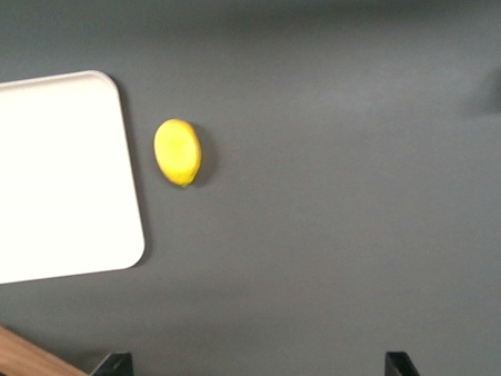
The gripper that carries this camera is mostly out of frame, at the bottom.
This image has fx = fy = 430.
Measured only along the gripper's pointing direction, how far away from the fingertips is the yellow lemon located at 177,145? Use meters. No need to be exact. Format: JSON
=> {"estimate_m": 0.40}
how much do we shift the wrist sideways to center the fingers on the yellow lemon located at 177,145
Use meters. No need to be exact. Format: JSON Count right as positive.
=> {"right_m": -0.13}
